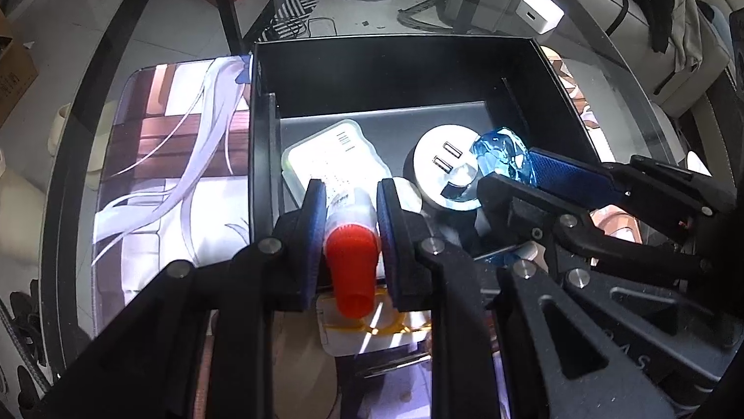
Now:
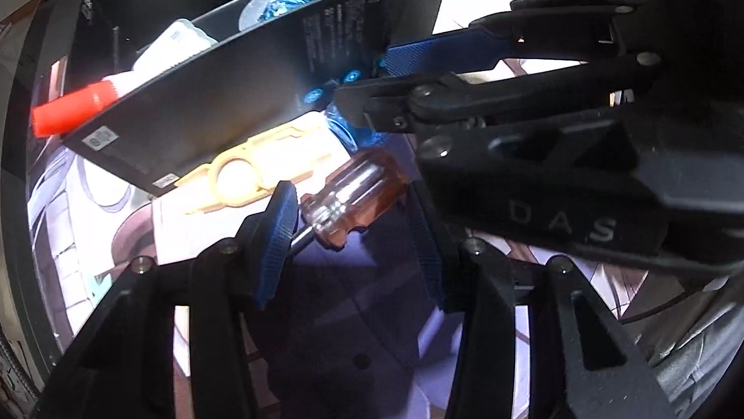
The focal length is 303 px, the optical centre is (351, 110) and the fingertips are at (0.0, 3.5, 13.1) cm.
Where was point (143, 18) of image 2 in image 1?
[304, 95]
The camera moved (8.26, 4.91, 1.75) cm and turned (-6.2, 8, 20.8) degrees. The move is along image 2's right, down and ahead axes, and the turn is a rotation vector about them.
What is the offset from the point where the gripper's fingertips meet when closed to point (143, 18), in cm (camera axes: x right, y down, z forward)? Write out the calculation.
In image 1: (304, 95)
Lens distortion: too large to triangulate
Estimated depth ≈ 16.4 cm
Right of the camera ≈ -14.2 cm
Down from the camera ≈ -6.2 cm
Offset = (right, down, depth) − fingertips = (-14.2, -6.2, 16.4) − (0.0, 3.5, 13.1) = (-14.2, -9.7, 3.3) cm
Is that point where the fingertips would close? no
